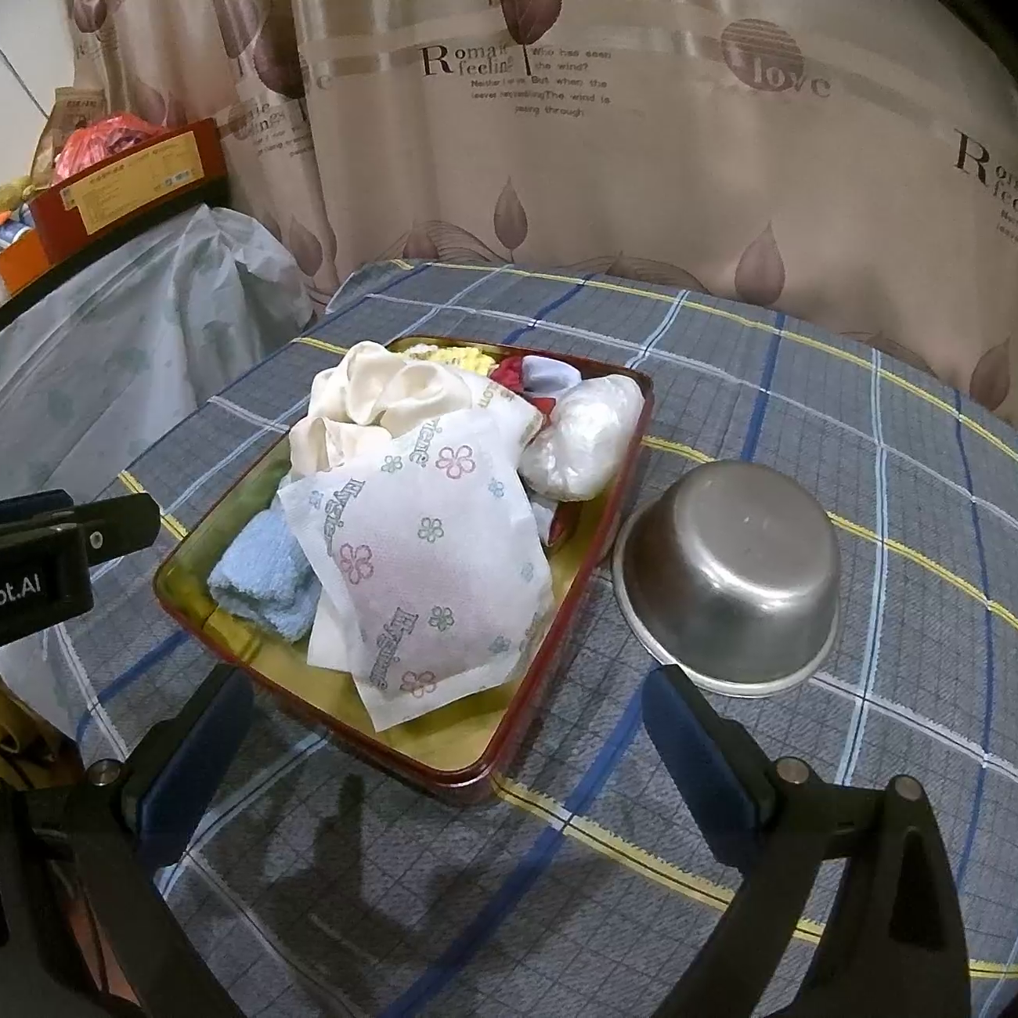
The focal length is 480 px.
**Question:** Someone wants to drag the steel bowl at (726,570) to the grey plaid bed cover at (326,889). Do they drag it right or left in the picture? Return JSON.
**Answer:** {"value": "left"}

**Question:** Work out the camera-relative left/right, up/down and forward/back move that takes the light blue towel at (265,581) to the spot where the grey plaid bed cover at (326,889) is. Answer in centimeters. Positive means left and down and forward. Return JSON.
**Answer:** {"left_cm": -3.8, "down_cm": 10.9, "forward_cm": -6.8}

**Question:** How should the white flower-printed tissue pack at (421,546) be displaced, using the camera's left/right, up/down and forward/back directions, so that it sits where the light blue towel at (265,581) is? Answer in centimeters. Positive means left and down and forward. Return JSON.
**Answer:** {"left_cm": 7.3, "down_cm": 1.8, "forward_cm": 4.4}

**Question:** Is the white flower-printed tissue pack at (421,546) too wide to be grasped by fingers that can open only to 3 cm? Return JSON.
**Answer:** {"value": true}

